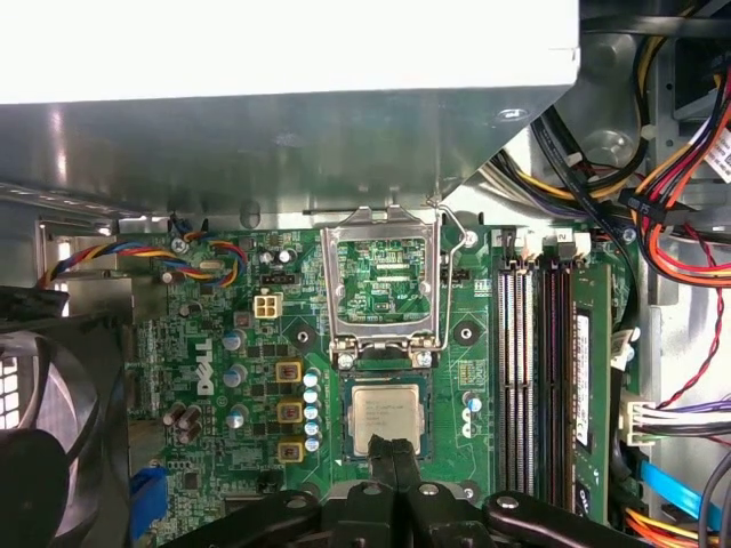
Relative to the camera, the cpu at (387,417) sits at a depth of 205 mm.
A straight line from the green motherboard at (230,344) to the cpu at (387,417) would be 78 mm long.
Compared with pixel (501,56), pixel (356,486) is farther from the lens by 42 mm.
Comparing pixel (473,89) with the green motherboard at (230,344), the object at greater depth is the green motherboard at (230,344).
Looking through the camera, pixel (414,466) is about 132 mm away.
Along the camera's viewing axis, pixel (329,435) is 211 mm out.
